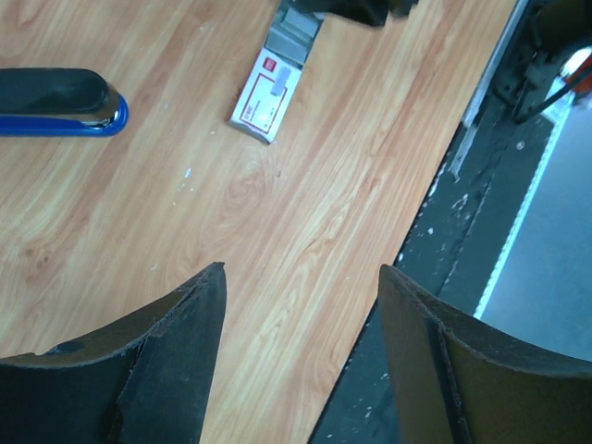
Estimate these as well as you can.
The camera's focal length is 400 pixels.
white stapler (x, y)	Not found.
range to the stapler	9.2 inches.
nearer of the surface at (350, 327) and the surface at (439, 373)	The surface at (439, 373).
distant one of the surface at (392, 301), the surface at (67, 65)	The surface at (67, 65).
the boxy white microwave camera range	No boxy white microwave in view.
